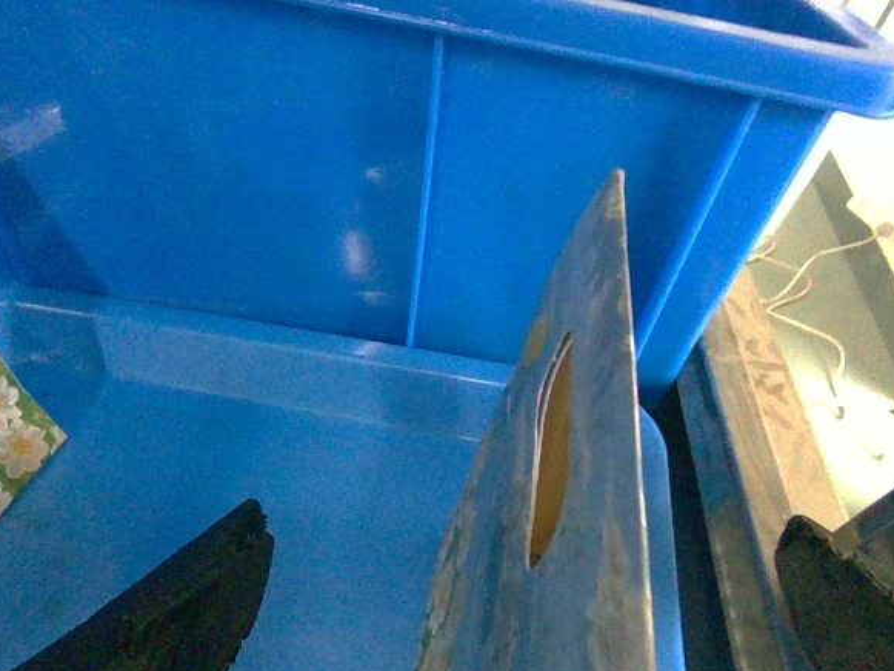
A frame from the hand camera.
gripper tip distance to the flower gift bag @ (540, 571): 1.0 cm
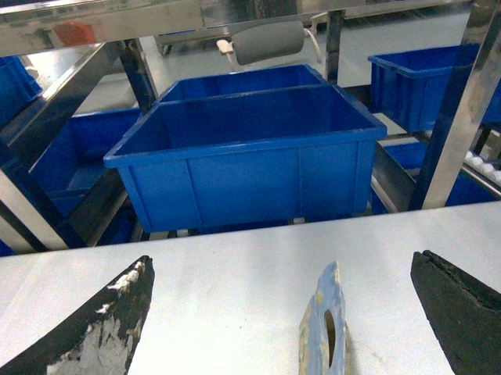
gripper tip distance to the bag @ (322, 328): 20.3 cm
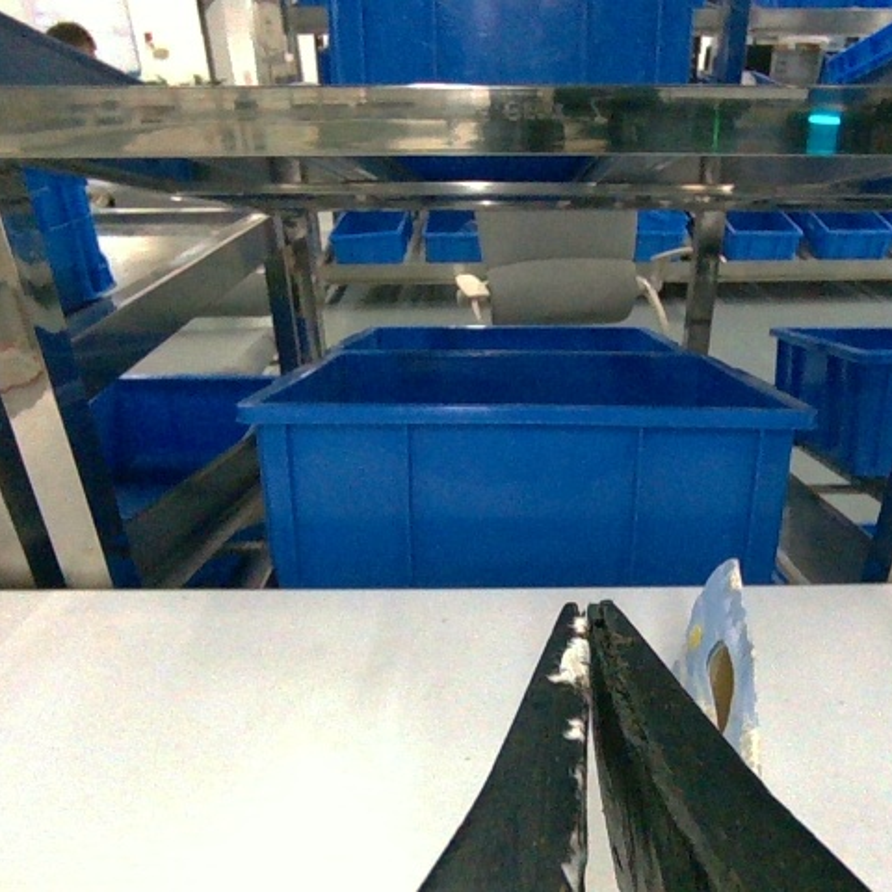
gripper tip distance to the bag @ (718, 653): 24.1 cm
